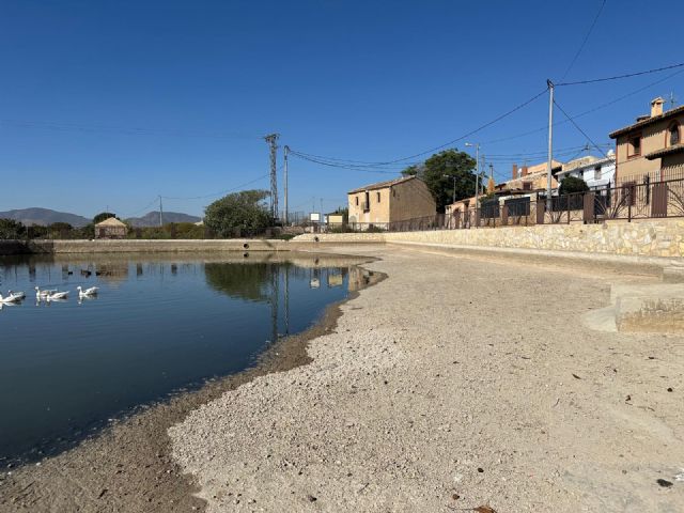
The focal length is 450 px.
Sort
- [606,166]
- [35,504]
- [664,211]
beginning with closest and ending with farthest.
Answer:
[35,504]
[664,211]
[606,166]

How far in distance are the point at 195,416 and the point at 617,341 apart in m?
6.94

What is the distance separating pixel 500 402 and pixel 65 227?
7441 cm

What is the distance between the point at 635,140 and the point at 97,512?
3793cm

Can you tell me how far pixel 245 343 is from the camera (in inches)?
422

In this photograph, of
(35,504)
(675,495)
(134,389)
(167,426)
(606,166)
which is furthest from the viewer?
(606,166)

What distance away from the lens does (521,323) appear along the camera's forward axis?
32.2 ft

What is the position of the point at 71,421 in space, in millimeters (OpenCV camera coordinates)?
(-3733, 2275, 6223)

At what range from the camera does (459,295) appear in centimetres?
1436

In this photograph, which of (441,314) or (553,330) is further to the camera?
(441,314)

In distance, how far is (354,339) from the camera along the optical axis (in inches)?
376

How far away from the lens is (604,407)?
5215 millimetres

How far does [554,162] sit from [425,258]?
51.3 metres

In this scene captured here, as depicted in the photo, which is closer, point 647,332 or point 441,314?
point 647,332

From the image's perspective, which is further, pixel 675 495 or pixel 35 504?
pixel 35 504

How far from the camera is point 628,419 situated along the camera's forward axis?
16.0 feet

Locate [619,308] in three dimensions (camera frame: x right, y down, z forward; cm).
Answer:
(507, 95, 825)

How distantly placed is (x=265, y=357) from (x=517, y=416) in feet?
18.0

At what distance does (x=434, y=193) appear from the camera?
67.3 m

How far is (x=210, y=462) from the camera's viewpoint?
4590 millimetres

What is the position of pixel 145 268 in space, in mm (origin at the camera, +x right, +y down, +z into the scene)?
(-14532, 911, 33469)

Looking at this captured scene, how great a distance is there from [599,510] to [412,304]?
32.6 feet

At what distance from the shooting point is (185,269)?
109 feet
